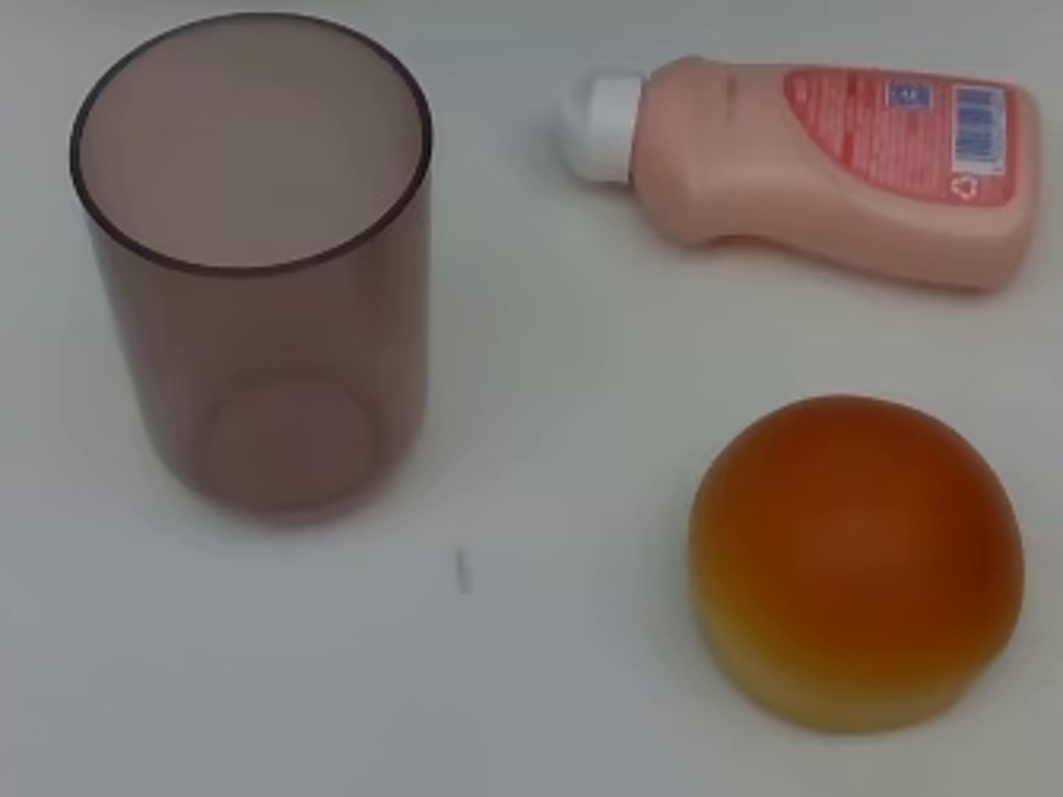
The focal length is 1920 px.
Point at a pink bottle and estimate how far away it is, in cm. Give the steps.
Location: (890, 173)
Edges: (563, 133), (1036, 192)
Apparent size = √((1036 - 563)² + (192 - 133)²) = 477 px
Physical size ≈ 11.2 cm
Depth = focal length · physical size / apparent size = 1920 · 11.2 / 477 = 45.1 cm
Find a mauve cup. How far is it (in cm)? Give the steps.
Location: (249, 157)
Edges: (244, 508), (253, 13)
Apparent size = √((253 - 244)² + (508 - 13)²) = 495 px
Physical size ≈ 10.6 cm
Depth = focal length · physical size / apparent size = 1920 · 10.6 / 495 = 41.1 cm
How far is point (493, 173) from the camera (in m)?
0.491
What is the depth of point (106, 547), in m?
0.425
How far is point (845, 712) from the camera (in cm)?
38.4
